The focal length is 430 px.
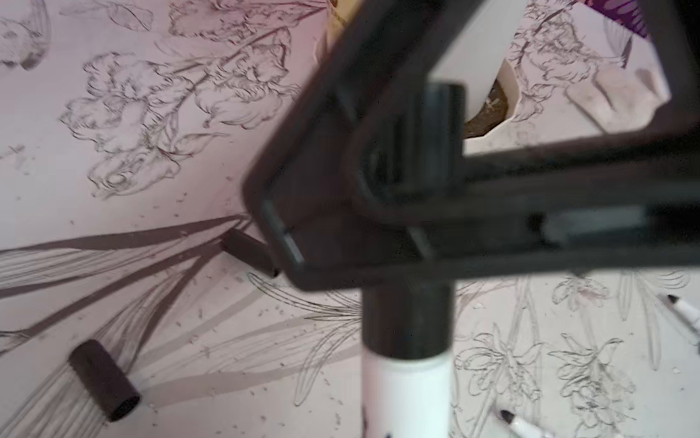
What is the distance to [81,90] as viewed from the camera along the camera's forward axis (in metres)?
0.315

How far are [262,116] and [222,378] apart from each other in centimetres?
17.4

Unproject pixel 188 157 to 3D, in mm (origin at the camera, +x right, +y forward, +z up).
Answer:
(-100, 287, 36)

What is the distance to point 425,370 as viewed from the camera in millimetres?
59

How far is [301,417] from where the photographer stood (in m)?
0.201

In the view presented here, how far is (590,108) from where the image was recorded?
0.355 metres

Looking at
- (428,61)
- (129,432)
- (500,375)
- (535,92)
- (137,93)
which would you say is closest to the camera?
(428,61)

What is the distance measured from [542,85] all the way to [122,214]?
1.118ft

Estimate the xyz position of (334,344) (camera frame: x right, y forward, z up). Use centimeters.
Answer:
(-0.7, 22.2, -6.0)

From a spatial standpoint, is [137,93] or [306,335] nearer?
[306,335]

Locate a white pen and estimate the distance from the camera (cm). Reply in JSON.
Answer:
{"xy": [404, 412], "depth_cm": 6.0}

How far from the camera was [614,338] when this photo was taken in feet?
0.766

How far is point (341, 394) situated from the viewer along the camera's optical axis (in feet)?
0.682

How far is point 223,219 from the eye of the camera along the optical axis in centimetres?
26.2

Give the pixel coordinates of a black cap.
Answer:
(407, 322)

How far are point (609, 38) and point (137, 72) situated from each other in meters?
0.455

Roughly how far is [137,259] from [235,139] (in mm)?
97

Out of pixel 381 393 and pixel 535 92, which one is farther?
pixel 535 92

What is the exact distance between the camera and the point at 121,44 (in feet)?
1.141
